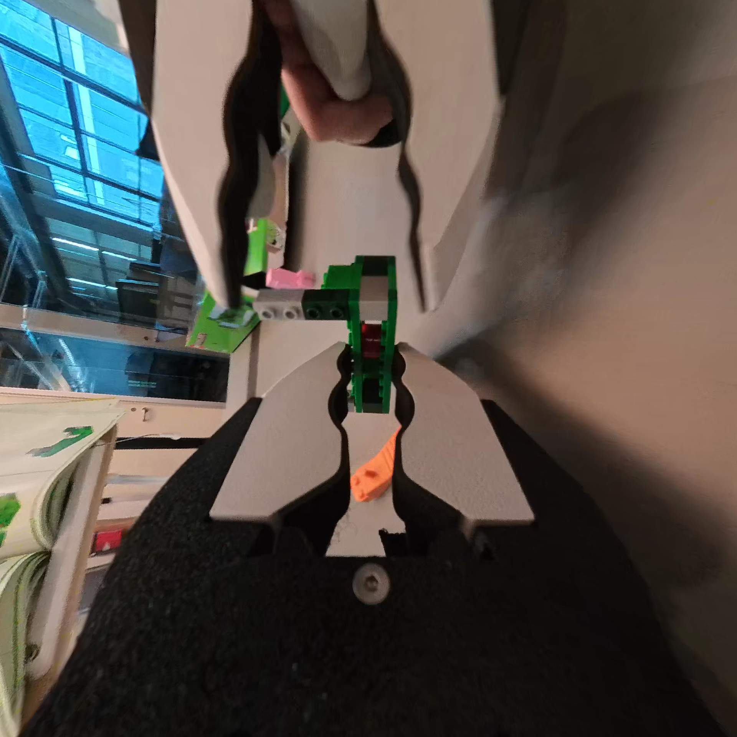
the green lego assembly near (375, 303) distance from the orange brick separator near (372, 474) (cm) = 10.4
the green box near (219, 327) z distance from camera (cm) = 46.3
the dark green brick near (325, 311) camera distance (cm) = 10.6
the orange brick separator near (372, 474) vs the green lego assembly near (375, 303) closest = green lego assembly
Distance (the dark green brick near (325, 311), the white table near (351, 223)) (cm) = 17.6
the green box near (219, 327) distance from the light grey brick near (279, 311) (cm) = 40.7
